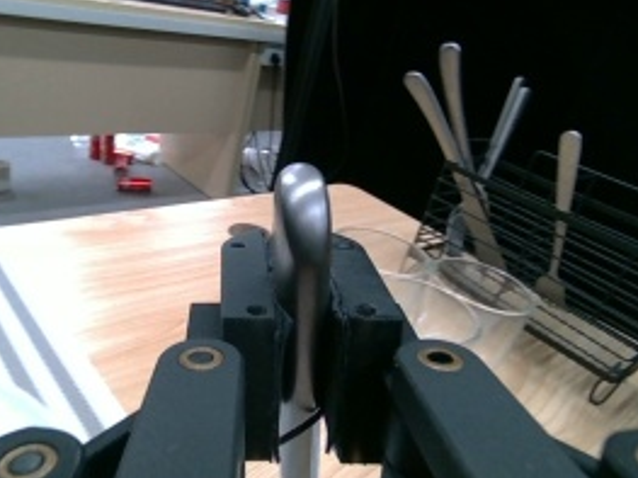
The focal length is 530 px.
estimated depth of the spot at column 289, row 255:
3.3 inches
the spot at column 534, row 379 camera depth:
18.0 inches
the spot at column 564, row 309 distance from the spot at column 505, row 289:
7.0 inches
real distance the spot at column 534, row 379 to the spot at column 343, row 57:
51.1 inches
